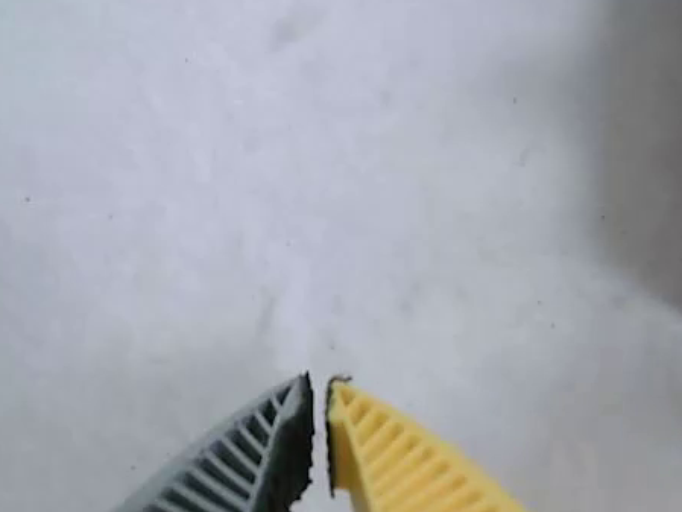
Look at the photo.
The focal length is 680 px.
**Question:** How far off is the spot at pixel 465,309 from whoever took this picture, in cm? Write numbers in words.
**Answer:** Eighteen centimetres.

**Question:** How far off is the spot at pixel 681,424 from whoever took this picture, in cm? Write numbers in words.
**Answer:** Seventeen centimetres.

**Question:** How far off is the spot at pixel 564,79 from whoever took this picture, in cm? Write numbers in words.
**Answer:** Twenty-two centimetres.

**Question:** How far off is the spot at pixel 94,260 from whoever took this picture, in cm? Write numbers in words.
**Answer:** Twenty centimetres.

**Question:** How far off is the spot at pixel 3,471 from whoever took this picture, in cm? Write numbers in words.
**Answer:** Seventeen centimetres.

